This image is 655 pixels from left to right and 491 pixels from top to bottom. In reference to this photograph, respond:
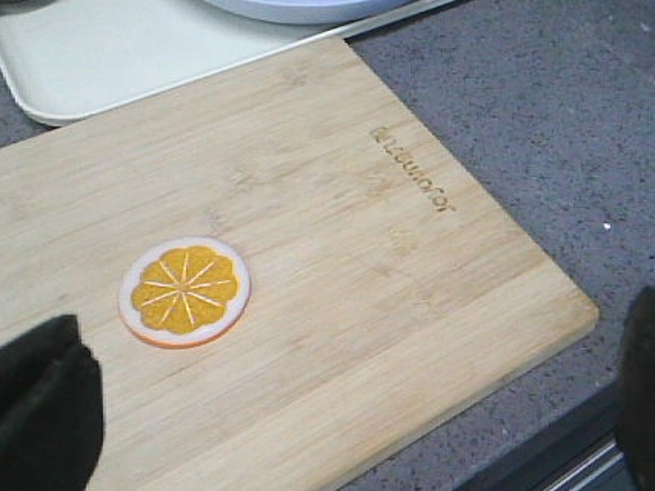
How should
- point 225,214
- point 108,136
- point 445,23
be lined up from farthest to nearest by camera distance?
point 445,23, point 108,136, point 225,214

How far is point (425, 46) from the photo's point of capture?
480 millimetres

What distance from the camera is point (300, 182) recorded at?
39.0 centimetres

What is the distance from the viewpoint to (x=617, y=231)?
0.385m

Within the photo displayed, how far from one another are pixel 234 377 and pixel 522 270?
14.1 centimetres

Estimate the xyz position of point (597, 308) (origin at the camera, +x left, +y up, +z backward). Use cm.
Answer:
(-12.4, -2.9, -34.2)

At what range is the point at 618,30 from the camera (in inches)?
19.21

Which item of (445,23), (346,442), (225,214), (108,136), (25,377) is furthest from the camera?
(445,23)

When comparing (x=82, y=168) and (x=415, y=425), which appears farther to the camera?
(x=82, y=168)

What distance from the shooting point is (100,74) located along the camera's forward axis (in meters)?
0.459

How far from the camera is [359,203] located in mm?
380

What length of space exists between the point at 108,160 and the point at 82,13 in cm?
15.2

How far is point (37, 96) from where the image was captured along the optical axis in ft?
1.463

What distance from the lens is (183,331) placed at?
0.332 metres

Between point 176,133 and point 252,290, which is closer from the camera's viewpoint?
point 252,290

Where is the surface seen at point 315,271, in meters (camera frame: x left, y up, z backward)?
(0.005, -0.012, -0.355)

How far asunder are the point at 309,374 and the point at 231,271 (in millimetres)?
63

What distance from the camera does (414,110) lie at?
44.4cm

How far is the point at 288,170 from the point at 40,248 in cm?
12.4

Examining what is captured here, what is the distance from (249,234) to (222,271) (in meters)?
0.027

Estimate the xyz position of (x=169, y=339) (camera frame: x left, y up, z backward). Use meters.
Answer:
(0.067, -0.040, -0.329)

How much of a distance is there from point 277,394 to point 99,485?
0.074 m

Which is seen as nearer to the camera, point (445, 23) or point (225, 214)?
point (225, 214)
